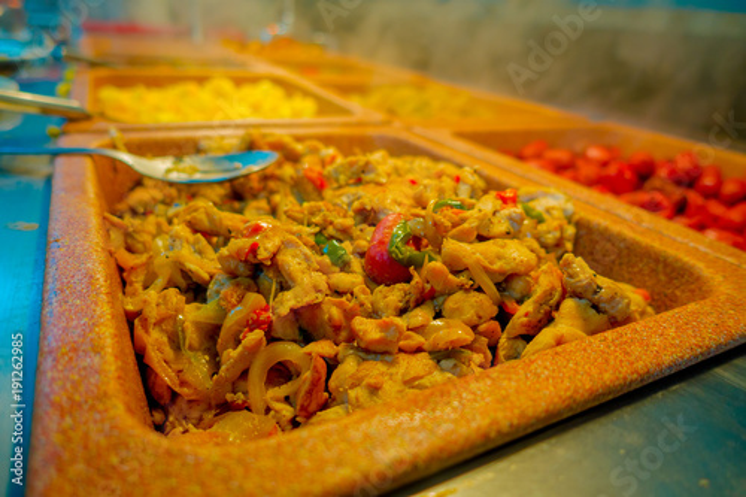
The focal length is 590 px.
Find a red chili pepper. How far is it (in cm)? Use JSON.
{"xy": [384, 257], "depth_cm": 27.9}
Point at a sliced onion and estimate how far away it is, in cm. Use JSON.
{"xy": [266, 366], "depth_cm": 24.7}
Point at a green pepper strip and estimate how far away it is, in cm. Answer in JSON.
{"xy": [405, 248], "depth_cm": 27.6}
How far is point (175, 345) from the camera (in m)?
0.260
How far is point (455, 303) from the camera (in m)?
0.263
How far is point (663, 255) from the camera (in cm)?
31.2
